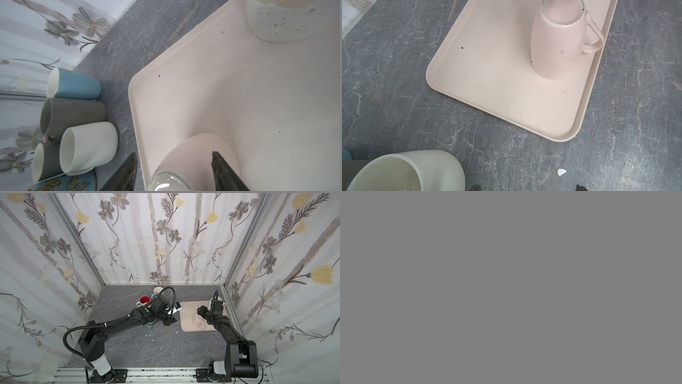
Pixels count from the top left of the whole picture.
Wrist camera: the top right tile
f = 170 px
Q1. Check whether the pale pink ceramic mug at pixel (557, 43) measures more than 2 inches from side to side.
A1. Yes.

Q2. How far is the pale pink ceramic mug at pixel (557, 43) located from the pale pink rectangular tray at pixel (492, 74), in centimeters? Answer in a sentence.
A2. distance from the pale pink ceramic mug at pixel (557, 43) to the pale pink rectangular tray at pixel (492, 74) is roughly 13 centimeters

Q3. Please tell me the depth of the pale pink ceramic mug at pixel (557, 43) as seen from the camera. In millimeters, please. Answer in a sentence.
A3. From the viewpoint of this photo, the pale pink ceramic mug at pixel (557, 43) is 210 millimeters away.

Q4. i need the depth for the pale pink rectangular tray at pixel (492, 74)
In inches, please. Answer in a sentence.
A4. The pale pink rectangular tray at pixel (492, 74) has a depth from the camera of 11 inches.

